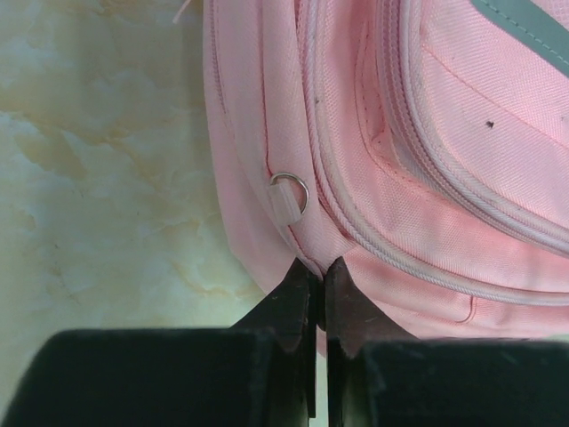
In this photo, of pixel <82, 256> and pixel <349, 79>, the more distant one is pixel <82, 256>.
With pixel <391, 302> set to zero depth, pixel <92, 174> sits at 3.3 cm.
In the depth comparison of pixel <437, 19> and pixel <122, 84>, the closer one is pixel <437, 19>.
The camera is separated from pixel <62, 234> by 17.9 cm.
